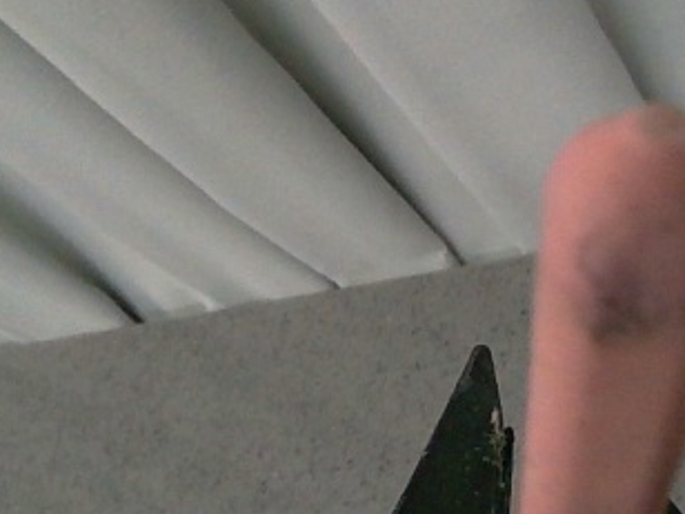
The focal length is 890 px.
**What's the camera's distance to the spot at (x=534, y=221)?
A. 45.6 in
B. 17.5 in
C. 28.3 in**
B

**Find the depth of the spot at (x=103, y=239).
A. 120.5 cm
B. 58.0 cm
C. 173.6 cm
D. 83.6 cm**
B

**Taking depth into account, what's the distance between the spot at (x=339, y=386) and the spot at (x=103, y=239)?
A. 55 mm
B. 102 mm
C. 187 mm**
C

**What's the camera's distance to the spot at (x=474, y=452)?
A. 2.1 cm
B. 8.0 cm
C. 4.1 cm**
B

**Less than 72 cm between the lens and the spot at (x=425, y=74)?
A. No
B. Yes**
B

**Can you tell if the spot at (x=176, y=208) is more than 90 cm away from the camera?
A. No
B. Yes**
A

